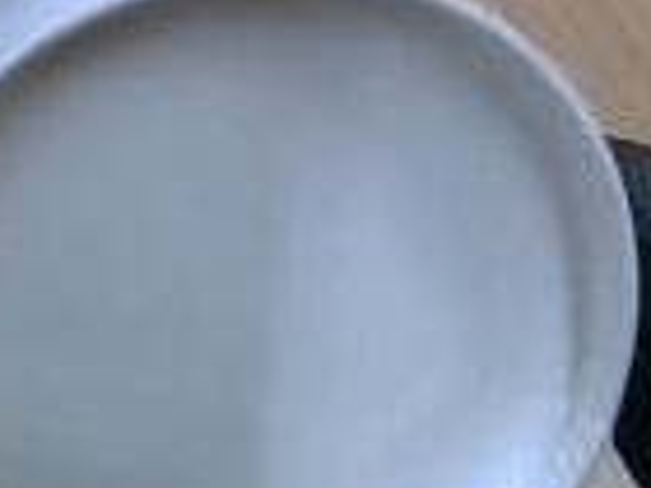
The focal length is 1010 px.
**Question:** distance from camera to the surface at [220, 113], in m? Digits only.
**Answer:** 0.067

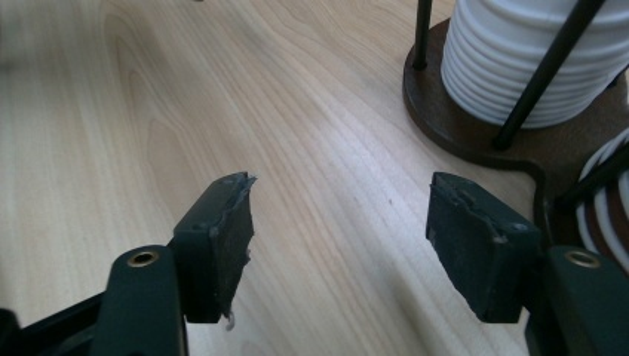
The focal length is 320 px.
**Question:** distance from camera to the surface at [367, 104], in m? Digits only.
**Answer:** 0.195

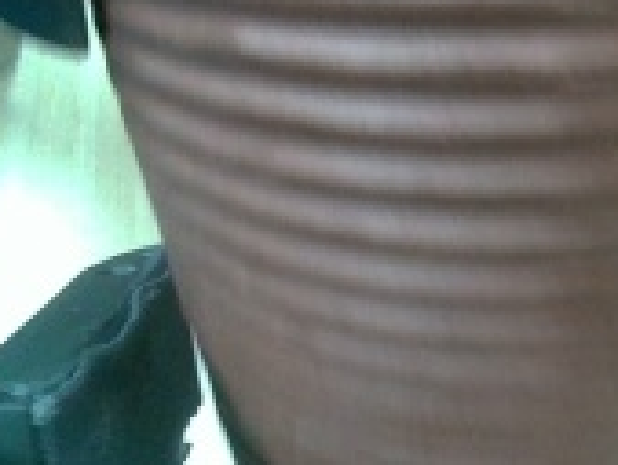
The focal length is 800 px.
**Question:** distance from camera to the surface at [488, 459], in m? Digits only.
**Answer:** 0.067

